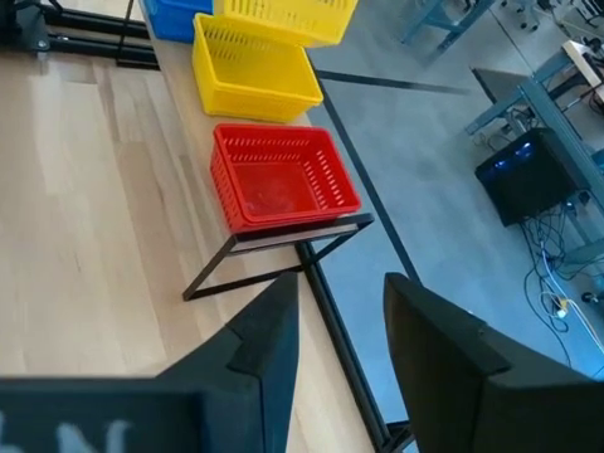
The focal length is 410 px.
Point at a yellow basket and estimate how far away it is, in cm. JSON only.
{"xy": [257, 92], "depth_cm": 48.7}
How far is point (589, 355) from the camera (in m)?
2.479
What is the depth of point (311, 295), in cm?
64.0
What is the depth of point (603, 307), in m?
2.825
